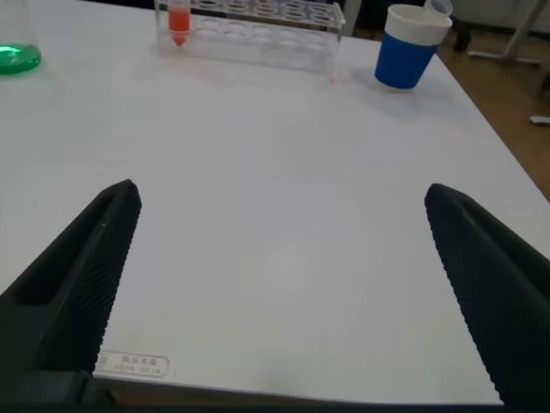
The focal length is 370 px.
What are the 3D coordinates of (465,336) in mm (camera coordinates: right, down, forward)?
(131, 89, 260)

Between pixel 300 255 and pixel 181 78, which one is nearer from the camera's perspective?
pixel 300 255

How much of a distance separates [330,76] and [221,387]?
17.11 inches

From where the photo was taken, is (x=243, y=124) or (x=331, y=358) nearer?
(x=331, y=358)

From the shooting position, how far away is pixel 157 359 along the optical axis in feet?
0.702

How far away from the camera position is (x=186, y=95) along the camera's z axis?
0.431 meters

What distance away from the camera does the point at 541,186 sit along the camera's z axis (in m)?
1.727

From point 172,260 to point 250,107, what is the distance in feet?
0.760

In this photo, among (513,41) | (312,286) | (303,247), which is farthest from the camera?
(513,41)

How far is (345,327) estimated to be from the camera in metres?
0.250

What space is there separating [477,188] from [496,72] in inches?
109.68

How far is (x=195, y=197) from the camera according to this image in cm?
31.4

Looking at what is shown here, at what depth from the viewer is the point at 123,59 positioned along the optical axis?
474mm

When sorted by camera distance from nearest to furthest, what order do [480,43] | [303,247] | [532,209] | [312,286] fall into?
[312,286]
[303,247]
[532,209]
[480,43]

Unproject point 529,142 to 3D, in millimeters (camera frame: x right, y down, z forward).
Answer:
(1329, -332, 2004)

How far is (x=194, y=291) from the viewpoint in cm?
25.0

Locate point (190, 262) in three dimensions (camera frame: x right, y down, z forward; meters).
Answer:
(-0.061, 0.040, 0.267)

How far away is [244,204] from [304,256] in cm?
6.9

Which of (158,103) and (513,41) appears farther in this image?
(513,41)

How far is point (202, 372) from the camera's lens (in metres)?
0.214

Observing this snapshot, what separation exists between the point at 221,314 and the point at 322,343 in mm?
67

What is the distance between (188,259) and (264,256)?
56 millimetres

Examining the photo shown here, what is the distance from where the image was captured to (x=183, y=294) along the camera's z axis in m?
0.248
